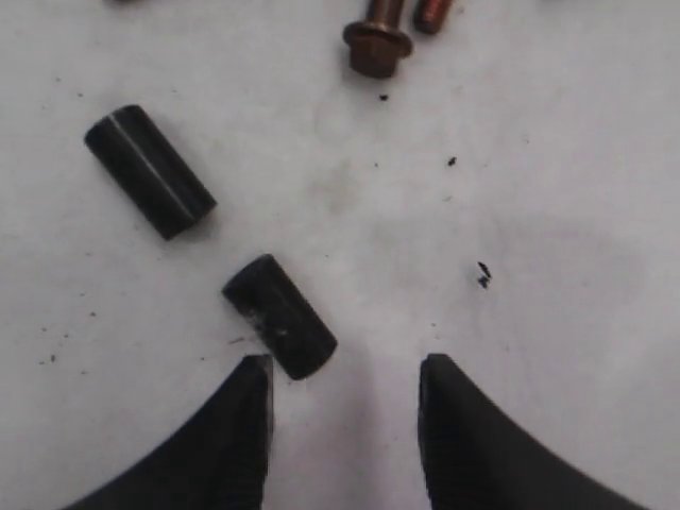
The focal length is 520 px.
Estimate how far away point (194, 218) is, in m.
0.142
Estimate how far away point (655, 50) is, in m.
0.171
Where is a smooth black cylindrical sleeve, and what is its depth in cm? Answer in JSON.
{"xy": [125, 140], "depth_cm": 13.6}
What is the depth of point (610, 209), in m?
0.177
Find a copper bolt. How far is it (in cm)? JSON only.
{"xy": [423, 21], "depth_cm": 15.3}
